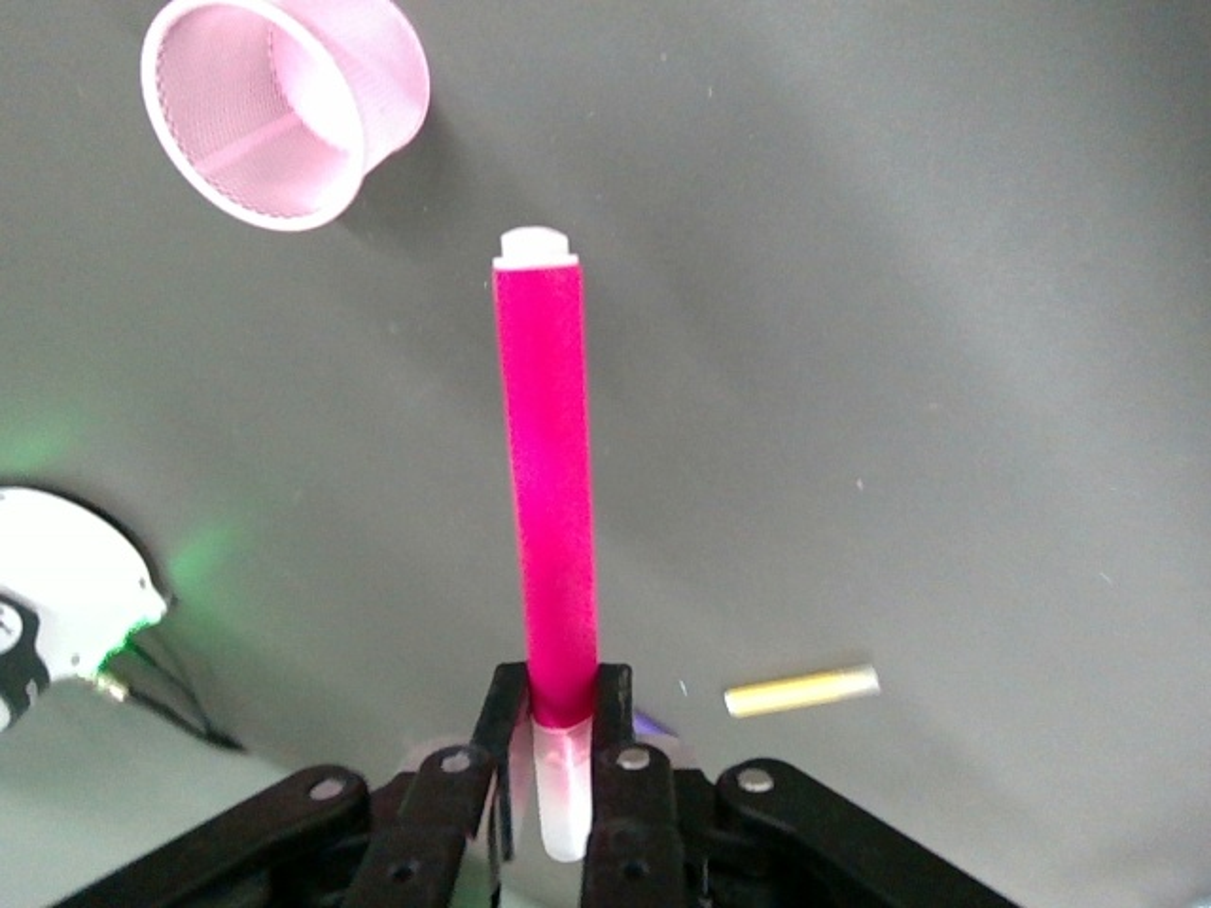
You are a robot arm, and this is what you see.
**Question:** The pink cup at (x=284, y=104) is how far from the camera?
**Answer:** Approx. 37.1 centimeters.

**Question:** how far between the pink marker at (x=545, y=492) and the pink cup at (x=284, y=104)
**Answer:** Approx. 34.4 centimeters.

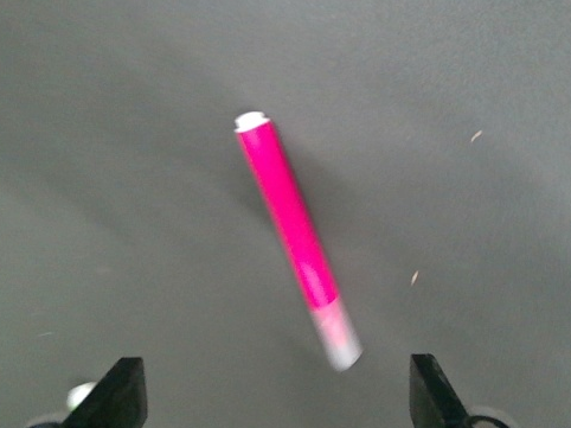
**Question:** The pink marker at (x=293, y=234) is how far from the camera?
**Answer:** Approx. 21.6 centimeters.

